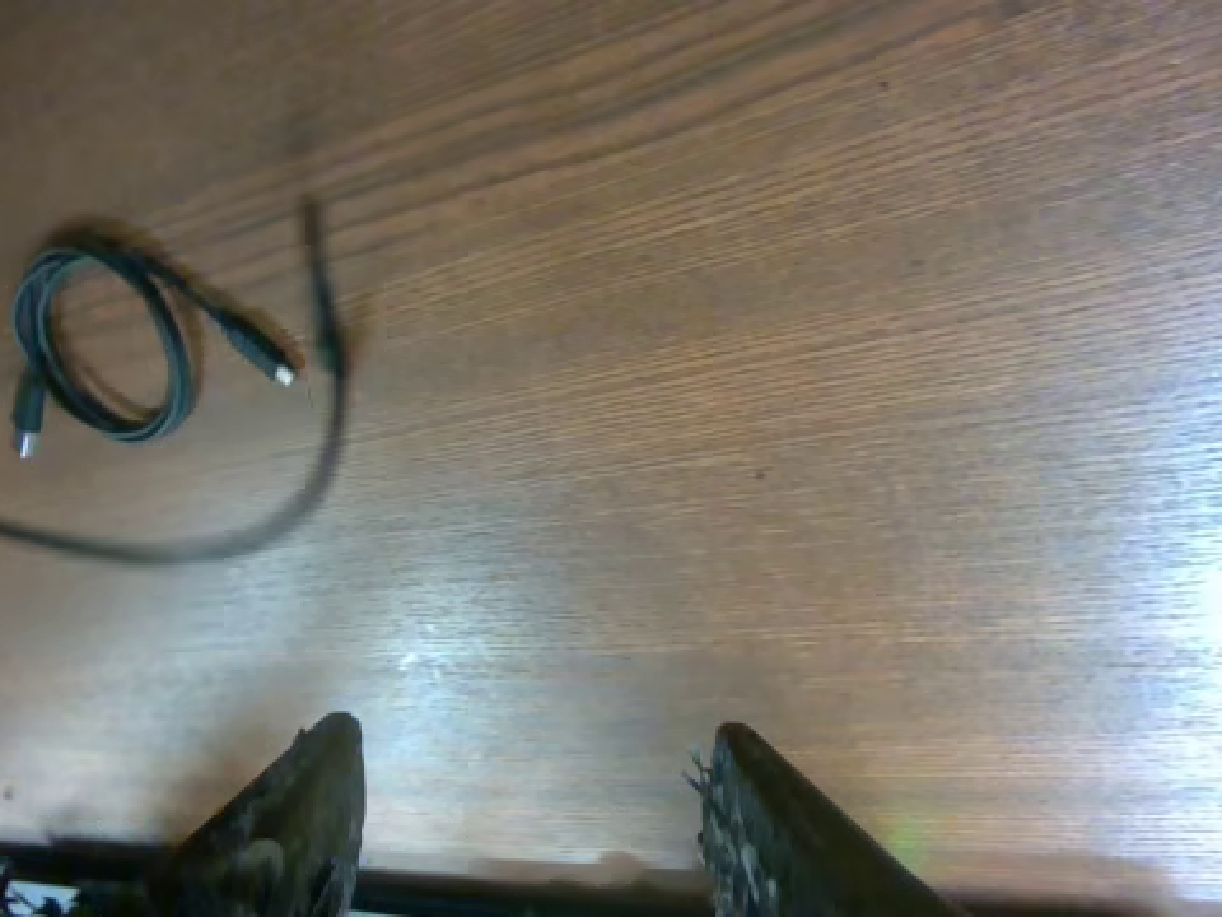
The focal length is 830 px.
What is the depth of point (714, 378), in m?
0.27
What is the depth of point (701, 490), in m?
0.28
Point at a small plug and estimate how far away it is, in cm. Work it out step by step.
Location: (248, 340)
Opposite edges: (218, 313), (293, 378)
Size in pixels = sqrt((293 - 218)^2 + (378 - 313)^2) = 99 px
Physical size: about 3.9 cm
Distance from the camera = focal length * physical size / size in pixels = 830 * 3.9 / 99 = 32.7 cm
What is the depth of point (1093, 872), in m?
0.29
